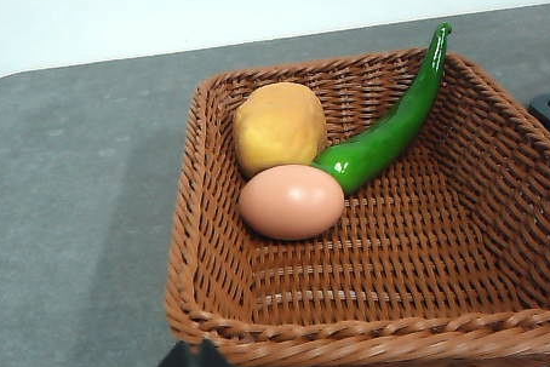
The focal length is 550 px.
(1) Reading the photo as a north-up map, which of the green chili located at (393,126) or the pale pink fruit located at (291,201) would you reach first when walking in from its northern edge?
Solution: the green chili
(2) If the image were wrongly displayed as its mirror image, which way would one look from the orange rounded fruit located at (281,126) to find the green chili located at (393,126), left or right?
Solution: left
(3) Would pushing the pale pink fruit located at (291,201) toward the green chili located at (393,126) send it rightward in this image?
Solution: yes
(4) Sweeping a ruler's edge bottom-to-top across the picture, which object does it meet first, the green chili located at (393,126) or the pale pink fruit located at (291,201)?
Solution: the pale pink fruit
